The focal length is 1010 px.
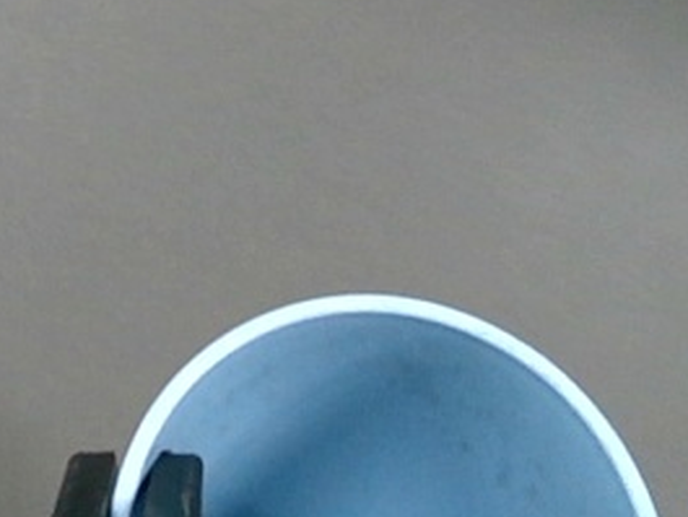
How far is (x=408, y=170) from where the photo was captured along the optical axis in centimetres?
39.6

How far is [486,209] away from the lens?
40.3 cm

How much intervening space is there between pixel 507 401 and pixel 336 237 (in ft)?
0.73

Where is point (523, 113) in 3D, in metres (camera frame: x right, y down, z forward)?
(0.069, -0.058, 0.406)

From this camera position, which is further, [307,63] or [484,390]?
[307,63]

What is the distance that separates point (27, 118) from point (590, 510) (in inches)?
10.52

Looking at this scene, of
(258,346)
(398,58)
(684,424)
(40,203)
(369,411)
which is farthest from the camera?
(684,424)

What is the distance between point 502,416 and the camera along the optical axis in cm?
17.5

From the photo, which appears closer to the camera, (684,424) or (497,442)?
(497,442)

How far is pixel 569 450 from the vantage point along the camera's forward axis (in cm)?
16.8

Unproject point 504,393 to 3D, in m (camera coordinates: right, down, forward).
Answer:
(0.025, 0.022, 0.171)

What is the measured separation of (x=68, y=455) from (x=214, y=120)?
0.448 feet

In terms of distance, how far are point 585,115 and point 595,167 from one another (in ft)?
0.07

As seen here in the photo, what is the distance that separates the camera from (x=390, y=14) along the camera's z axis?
393 mm

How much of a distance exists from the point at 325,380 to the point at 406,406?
0.050 ft

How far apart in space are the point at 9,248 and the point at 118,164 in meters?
0.05

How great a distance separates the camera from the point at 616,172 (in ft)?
1.36

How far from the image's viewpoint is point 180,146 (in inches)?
14.82

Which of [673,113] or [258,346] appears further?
[673,113]

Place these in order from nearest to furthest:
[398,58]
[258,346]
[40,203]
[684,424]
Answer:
[258,346] < [40,203] < [398,58] < [684,424]

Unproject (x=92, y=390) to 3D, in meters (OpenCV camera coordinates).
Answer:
(-0.094, 0.049, 0.371)

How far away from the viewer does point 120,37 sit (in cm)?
37.0

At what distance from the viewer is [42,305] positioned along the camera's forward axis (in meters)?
0.37
